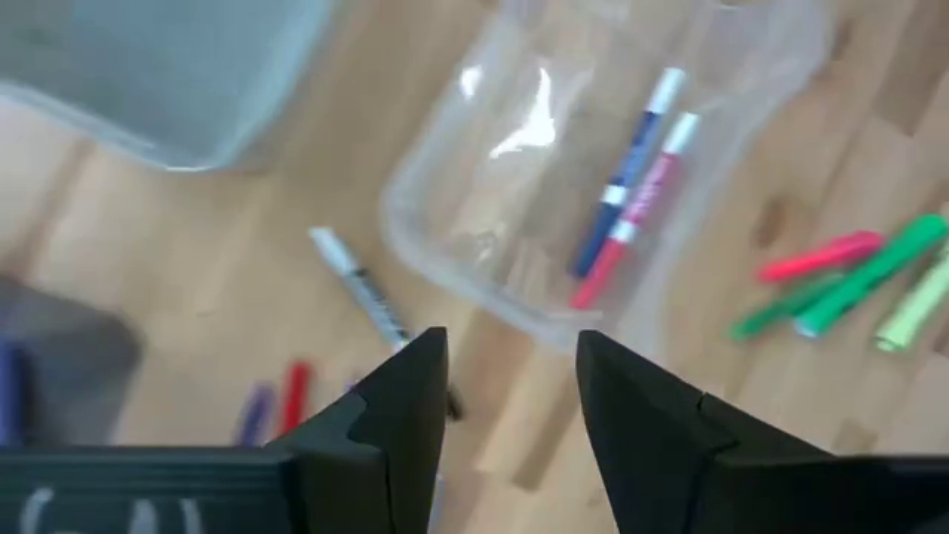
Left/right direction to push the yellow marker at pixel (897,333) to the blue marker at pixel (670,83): left.
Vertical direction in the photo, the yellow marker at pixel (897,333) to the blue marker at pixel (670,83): up.
